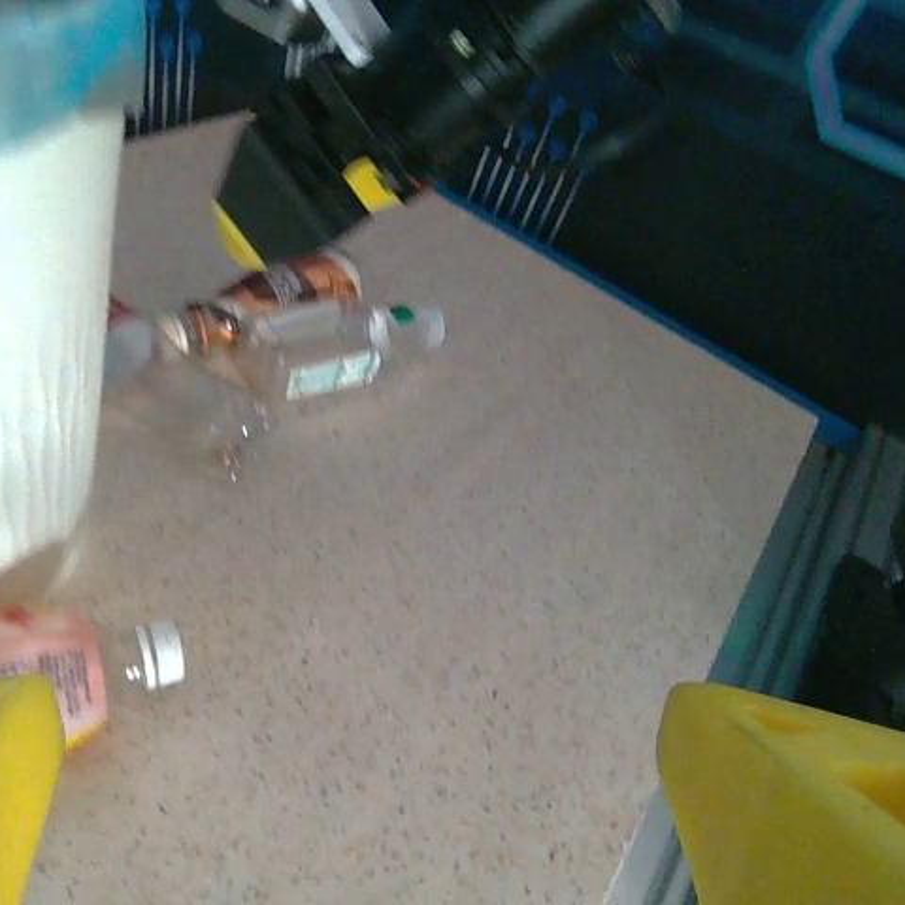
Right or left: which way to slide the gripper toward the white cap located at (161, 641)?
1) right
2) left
2
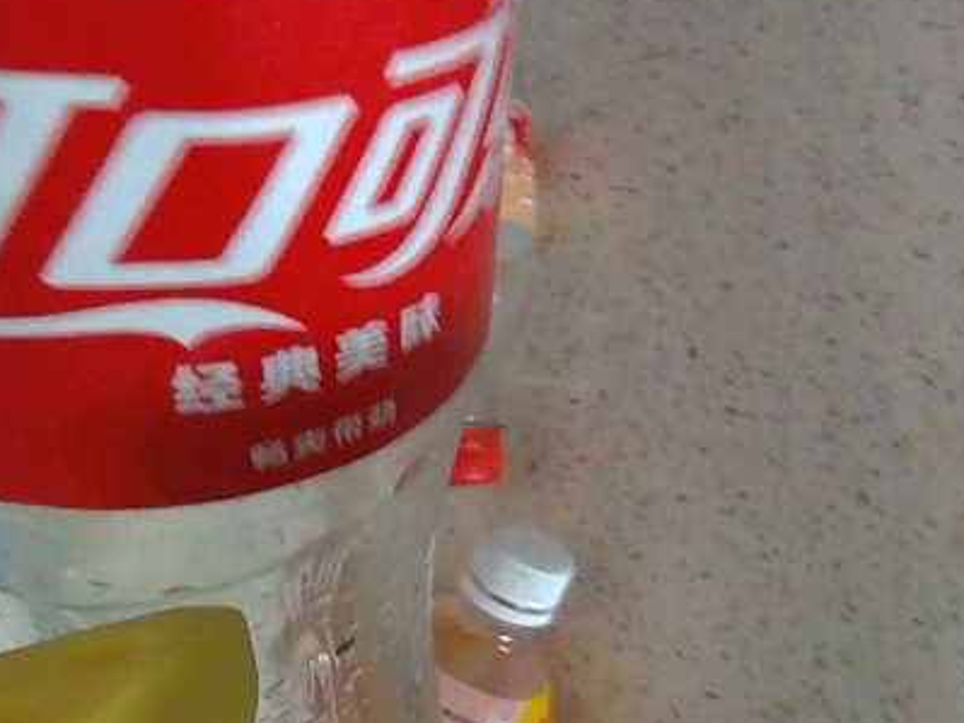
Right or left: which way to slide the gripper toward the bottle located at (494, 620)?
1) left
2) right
1
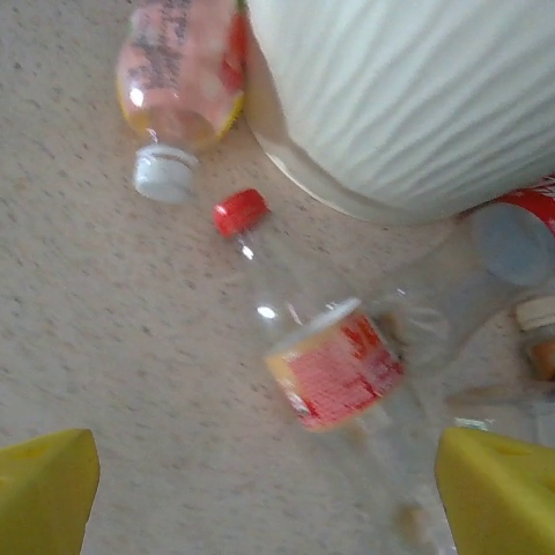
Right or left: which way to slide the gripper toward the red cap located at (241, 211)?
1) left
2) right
1
